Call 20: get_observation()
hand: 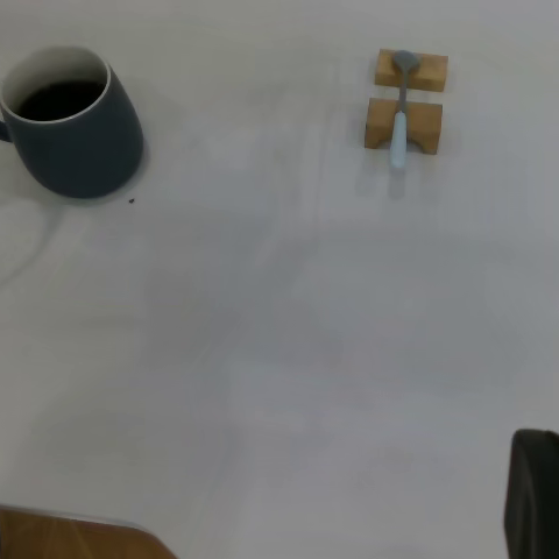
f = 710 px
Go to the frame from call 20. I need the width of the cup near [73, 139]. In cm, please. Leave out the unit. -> 8.9
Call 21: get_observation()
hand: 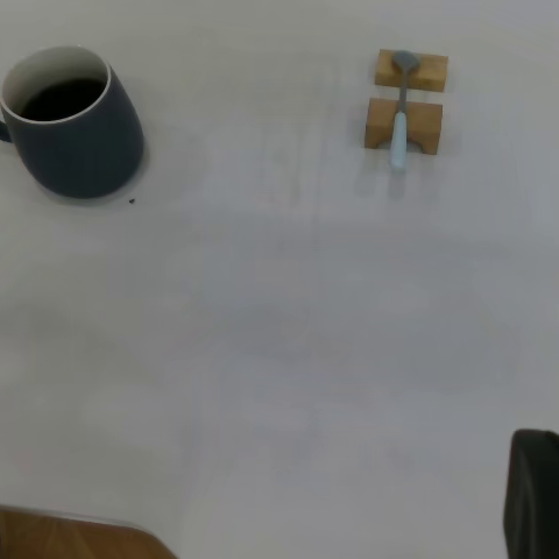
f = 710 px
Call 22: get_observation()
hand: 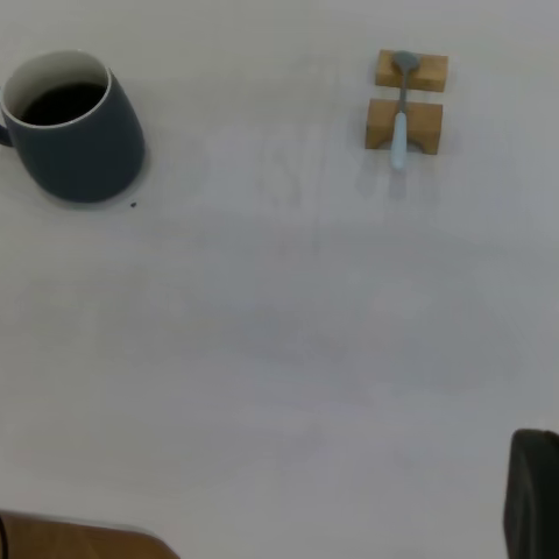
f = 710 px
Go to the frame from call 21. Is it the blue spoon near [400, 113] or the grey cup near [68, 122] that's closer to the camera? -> grey cup
